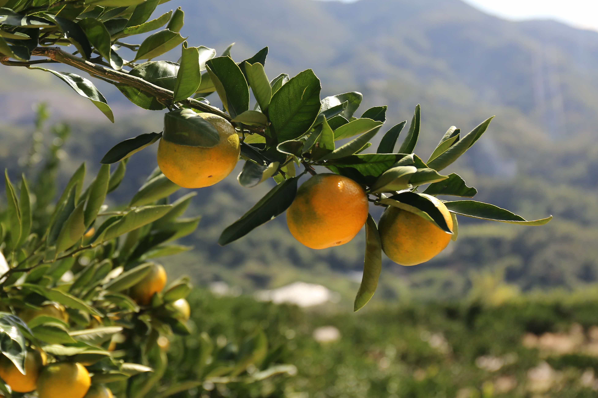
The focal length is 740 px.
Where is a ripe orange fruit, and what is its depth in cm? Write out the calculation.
Pixel: (201, 157)
Edge pixels: (164, 173), (239, 140)
Size in pixels = √((239 - 164)² + (173 - 140)²) = 82 px
True size ≈ 6.4 cm
Distance = focal length × true size / size in pixels = 740 × 6.4 / 82 = 57.8 cm
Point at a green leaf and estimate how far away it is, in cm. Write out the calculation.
Pixel: (491, 212)
Edge pixels: (445, 203), (551, 219)
Size in pixels = √((551 - 445)² + (219 - 203)²) = 107 px
True size ≈ 8.4 cm
Distance = focal length × true size / size in pixels = 740 × 8.4 / 107 = 58.1 cm
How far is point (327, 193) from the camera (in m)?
0.582
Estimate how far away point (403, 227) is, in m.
0.594
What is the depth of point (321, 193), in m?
0.583
